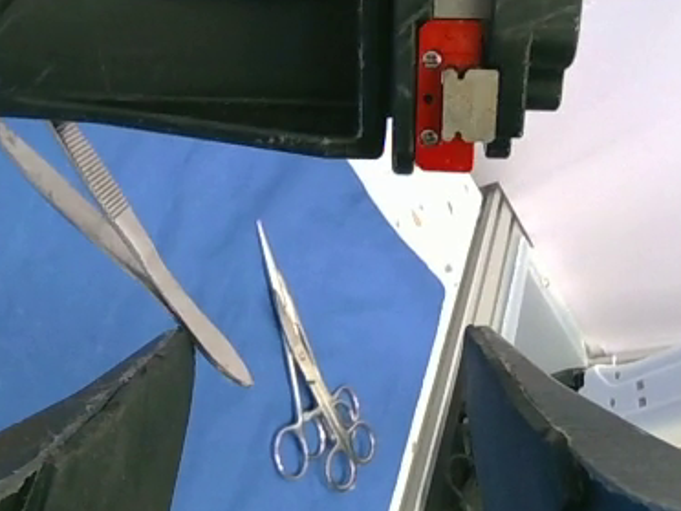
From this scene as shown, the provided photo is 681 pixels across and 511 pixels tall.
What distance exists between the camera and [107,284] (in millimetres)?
353

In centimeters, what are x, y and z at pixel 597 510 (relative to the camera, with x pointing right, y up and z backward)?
(2.5, -2.5, -6.9)

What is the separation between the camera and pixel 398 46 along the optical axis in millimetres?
88

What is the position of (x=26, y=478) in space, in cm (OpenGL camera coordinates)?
(-3.4, -2.4, -7.9)

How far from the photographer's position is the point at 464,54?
0.290 ft

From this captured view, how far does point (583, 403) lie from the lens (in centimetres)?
10.1

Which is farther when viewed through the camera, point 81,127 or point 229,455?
point 229,455

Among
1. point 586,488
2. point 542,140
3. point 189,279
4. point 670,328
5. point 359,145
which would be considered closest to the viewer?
point 586,488

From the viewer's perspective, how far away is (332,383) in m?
0.48

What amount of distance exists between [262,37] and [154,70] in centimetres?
2.0

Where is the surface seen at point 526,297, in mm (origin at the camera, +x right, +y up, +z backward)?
(205, -46, -784)

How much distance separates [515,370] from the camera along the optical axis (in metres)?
0.12

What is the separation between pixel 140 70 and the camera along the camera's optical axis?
4.68 inches

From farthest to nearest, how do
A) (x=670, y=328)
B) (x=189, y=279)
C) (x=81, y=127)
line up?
(x=670, y=328), (x=189, y=279), (x=81, y=127)

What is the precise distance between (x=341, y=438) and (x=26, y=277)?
23.0 centimetres

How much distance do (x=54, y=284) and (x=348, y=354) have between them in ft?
0.74

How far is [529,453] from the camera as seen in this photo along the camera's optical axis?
0.10 m

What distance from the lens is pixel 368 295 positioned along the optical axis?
53.6 centimetres

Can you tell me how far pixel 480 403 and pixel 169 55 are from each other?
81 millimetres

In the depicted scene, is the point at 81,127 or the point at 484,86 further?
the point at 81,127

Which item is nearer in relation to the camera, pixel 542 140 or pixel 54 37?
pixel 54 37

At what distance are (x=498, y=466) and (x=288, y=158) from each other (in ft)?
1.27

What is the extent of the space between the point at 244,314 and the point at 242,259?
0.03 metres
